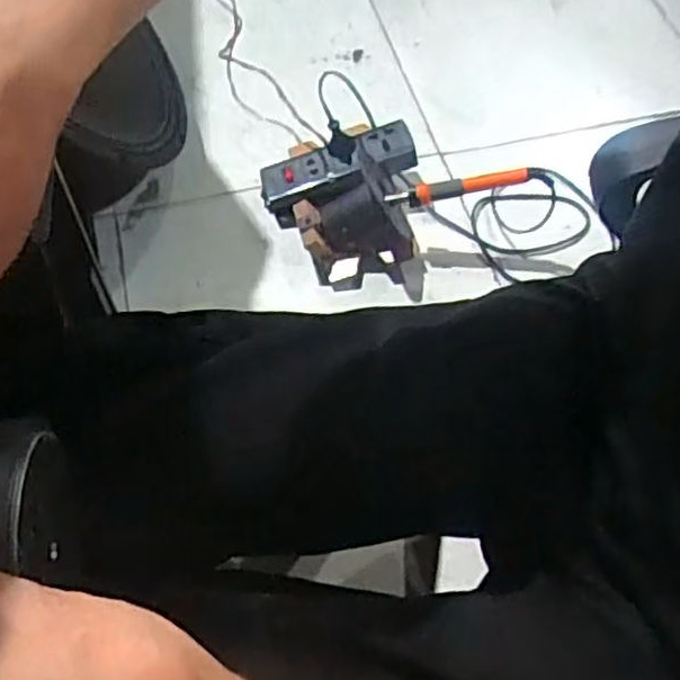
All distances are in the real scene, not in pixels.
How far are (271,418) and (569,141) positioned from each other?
699 millimetres

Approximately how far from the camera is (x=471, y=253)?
0.85m

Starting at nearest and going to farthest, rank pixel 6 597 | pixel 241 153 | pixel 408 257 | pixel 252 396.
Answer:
pixel 6 597
pixel 252 396
pixel 408 257
pixel 241 153

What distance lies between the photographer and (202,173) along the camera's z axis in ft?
2.91

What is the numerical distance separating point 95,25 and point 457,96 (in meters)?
0.80

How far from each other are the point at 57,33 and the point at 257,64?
29.23 inches

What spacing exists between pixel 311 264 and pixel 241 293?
8.0cm

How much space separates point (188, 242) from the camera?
84.2 cm

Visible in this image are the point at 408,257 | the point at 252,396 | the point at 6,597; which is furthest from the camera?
the point at 408,257

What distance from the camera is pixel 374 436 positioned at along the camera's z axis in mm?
410

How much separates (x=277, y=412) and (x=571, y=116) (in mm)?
715

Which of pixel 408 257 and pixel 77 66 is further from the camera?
pixel 408 257

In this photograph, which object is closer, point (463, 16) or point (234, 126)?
point (234, 126)

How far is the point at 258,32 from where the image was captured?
1.01 metres

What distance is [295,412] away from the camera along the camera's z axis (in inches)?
15.70

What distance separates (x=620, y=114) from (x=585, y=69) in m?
0.09

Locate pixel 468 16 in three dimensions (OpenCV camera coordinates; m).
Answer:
(0.175, -0.440, 1.044)

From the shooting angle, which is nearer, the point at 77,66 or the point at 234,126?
the point at 77,66

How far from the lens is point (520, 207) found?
876mm

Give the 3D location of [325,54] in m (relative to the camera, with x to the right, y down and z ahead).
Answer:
(-0.018, -0.372, 0.996)

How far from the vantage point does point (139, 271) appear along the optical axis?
814 millimetres

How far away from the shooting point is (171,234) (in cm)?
84.8

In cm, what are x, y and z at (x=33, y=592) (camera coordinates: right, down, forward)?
(-8.4, 6.9, 21.4)
